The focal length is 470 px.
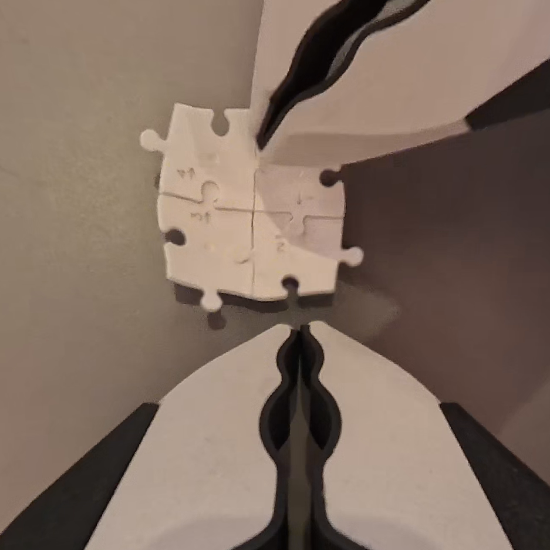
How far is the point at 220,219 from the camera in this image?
0.147m

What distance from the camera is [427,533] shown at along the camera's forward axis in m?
0.062

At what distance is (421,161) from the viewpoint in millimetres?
167

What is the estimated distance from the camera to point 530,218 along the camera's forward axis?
16.7 centimetres

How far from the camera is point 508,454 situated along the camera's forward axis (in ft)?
0.249

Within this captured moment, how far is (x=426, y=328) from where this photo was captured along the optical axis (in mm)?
153

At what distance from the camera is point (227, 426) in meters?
0.086

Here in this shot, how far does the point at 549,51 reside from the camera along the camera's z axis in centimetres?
8.7

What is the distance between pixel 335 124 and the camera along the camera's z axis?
0.114m
